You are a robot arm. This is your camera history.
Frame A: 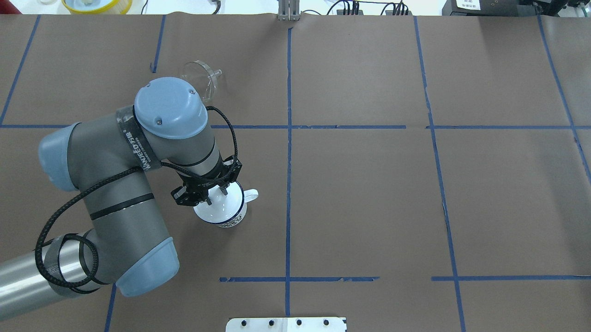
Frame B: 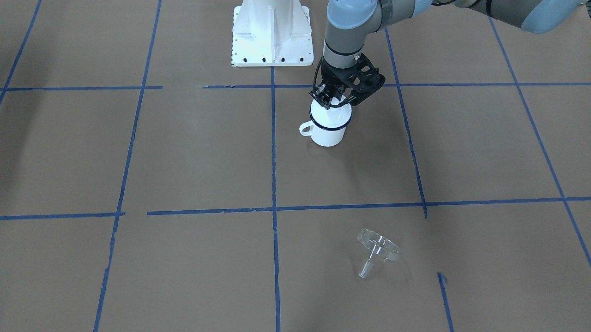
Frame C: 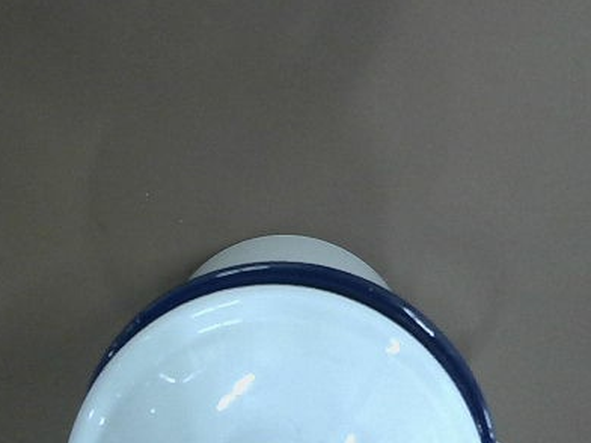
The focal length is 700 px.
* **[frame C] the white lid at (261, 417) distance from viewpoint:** 0.17 metres
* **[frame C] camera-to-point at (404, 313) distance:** 0.19 metres
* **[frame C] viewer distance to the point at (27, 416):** 0.29 metres
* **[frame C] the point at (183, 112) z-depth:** 0.28 metres
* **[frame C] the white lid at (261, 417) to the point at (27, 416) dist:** 0.17 metres
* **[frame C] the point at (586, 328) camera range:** 0.29 metres
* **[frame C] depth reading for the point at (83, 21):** 0.27 metres
